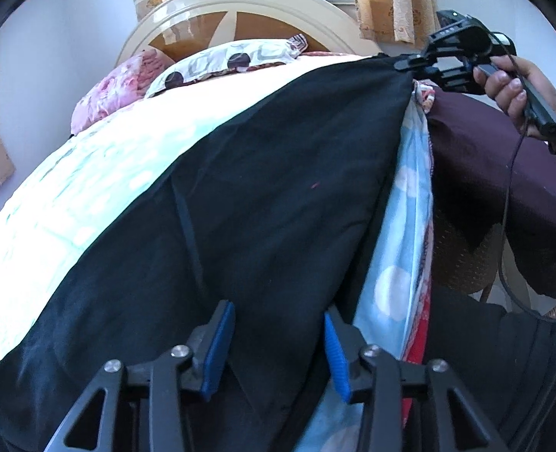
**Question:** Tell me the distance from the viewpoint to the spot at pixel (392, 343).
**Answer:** approx. 10.3 cm

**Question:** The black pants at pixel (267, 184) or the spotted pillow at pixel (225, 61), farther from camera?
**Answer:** the spotted pillow

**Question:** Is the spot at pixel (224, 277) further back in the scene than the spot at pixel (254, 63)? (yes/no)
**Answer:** no

